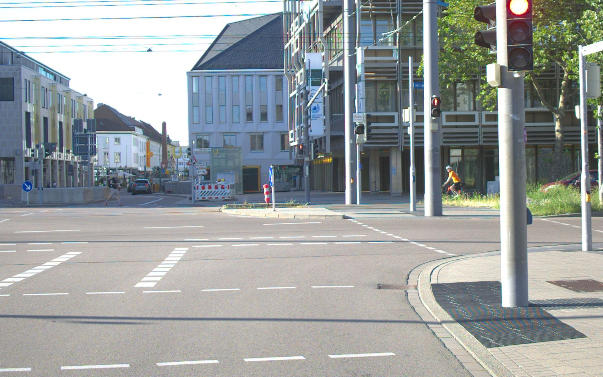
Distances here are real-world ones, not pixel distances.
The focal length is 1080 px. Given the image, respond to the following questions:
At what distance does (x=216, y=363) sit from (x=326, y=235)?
49.1 feet

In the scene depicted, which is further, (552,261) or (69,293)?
(552,261)

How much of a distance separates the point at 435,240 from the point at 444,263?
518 centimetres

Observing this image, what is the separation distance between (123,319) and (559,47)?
5625 centimetres

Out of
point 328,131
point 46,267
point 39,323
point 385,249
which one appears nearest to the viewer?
point 39,323

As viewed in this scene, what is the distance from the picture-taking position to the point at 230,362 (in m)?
8.47

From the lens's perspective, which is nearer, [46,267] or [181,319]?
[181,319]

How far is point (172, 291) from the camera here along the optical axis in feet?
43.3

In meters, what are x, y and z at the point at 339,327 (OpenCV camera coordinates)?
(0.38, 1.36, 10.27)

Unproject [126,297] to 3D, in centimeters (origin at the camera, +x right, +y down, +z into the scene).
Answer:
(-203, 132, 1259)

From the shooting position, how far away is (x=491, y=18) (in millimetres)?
58473

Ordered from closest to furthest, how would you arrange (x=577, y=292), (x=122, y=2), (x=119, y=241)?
1. (x=577, y=292)
2. (x=119, y=241)
3. (x=122, y=2)

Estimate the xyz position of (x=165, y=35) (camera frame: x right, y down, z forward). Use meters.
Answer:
(-4.23, -4.67, 34.05)

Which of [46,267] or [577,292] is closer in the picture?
[577,292]

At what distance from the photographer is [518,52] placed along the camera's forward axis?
67.5 m

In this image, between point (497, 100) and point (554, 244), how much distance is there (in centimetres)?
4231

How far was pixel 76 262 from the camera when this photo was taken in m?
17.5

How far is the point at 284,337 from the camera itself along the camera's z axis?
31.6ft

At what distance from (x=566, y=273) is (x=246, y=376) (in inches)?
320

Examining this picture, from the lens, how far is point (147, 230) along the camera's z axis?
24929 millimetres

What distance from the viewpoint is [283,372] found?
7.98m

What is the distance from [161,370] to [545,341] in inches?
130

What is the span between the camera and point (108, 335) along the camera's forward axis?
31.9 ft
